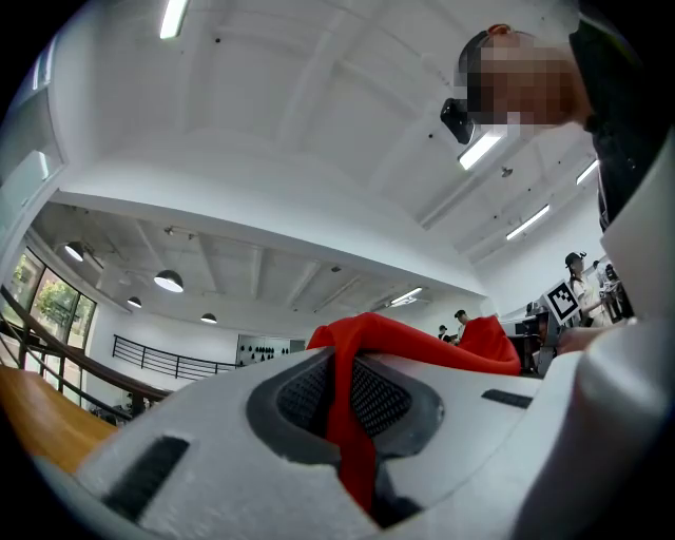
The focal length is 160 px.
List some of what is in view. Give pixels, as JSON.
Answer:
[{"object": "red cloth", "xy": [348, 422]}]

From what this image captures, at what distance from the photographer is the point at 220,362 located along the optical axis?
198.96 inches

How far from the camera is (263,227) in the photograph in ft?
4.038

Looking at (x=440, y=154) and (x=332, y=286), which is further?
(x=332, y=286)

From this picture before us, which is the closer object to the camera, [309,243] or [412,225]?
[309,243]

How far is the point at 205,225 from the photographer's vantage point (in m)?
1.071

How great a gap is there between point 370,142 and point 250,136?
1.859m

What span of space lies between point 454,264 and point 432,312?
3271 mm

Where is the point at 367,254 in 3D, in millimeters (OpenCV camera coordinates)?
(320, -155, 1724)

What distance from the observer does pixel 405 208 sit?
3070mm

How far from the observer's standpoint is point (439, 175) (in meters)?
2.423

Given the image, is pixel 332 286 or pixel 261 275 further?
pixel 332 286

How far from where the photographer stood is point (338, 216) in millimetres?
1834

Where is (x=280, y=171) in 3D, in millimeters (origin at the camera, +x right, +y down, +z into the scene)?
(-746, -1248, 1780)

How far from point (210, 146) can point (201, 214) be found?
1.410m

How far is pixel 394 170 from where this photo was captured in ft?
7.918

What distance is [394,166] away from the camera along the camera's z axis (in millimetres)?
2348

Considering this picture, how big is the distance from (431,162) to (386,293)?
504.5 centimetres
